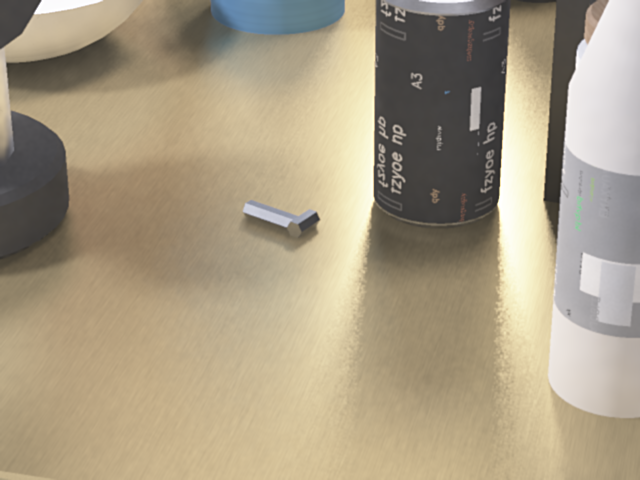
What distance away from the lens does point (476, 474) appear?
72.0cm

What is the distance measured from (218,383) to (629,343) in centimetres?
17.9

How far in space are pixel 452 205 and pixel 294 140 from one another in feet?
0.441

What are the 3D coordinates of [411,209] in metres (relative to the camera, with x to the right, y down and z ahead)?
(0.046, -0.015, 0.896)

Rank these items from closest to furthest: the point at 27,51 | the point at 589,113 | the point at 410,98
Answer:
the point at 589,113 < the point at 410,98 < the point at 27,51

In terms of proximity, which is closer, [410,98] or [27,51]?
[410,98]

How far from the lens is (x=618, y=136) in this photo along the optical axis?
2.278 ft

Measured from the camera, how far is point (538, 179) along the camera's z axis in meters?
0.950

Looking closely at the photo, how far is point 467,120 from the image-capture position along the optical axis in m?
0.871

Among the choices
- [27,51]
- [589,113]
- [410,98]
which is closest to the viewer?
[589,113]

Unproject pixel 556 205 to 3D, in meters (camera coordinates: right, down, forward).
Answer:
(0.123, -0.018, 0.924)

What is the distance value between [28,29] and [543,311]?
37.2cm

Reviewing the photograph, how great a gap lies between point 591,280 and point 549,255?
0.148 m

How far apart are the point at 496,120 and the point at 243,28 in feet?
0.957

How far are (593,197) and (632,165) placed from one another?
0.023 meters

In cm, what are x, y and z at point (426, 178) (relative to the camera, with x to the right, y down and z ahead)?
(5.3, -3.1, 88.5)

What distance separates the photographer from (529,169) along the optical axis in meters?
0.960

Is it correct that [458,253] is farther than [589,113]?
Yes

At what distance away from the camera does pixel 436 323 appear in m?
0.822

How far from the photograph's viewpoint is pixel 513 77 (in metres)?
1.068

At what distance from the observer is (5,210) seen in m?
0.860

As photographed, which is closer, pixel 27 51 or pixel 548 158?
pixel 548 158

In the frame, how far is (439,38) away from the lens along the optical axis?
2.780 feet
